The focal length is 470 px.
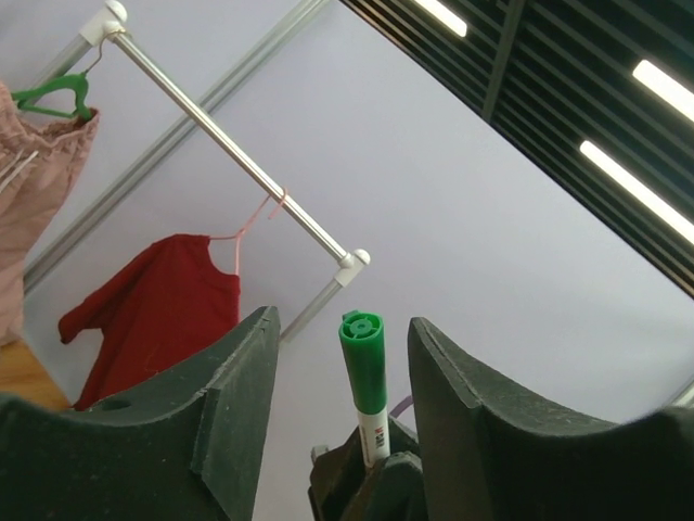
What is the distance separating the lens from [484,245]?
0.857m

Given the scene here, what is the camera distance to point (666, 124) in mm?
2119

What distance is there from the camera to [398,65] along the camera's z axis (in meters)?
0.943

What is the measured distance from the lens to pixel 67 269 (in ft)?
3.151

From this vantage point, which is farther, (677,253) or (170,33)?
(677,253)

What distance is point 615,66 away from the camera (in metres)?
2.044

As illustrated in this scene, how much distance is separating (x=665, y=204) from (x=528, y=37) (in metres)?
1.193

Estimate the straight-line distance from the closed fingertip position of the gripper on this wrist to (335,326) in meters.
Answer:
0.723

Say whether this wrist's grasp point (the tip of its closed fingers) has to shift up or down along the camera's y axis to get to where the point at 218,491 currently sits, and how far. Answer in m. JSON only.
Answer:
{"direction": "down", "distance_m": 0.020}

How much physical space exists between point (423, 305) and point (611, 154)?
2.326m

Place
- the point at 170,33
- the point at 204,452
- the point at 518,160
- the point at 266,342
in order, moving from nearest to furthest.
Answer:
the point at 204,452
the point at 266,342
the point at 170,33
the point at 518,160

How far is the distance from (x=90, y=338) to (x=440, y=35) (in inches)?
111.18

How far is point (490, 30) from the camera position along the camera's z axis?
254.1 cm

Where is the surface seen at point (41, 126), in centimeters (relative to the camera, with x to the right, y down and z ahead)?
(-41.3, -18.1, 62.5)

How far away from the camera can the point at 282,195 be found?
67.8 cm

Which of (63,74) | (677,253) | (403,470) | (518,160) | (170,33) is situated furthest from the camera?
(677,253)

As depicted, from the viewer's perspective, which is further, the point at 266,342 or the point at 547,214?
the point at 547,214

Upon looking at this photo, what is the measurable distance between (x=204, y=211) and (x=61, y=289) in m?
0.340

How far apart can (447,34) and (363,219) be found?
2.474 meters

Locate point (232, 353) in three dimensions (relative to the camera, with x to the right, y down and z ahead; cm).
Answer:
(-2.5, 2.0, 10.2)

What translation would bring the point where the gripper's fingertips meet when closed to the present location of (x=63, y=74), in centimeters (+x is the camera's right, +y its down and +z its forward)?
(-36.3, -25.9, 44.6)

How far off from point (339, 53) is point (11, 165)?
25.02 inches

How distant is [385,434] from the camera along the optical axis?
0.165 meters

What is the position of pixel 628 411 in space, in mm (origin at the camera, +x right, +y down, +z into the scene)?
(467, 251, 771)

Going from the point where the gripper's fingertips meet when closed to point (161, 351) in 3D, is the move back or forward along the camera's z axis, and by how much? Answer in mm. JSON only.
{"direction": "forward", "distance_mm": 502}

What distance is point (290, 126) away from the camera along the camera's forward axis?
3.124 ft

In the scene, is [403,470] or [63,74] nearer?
[403,470]
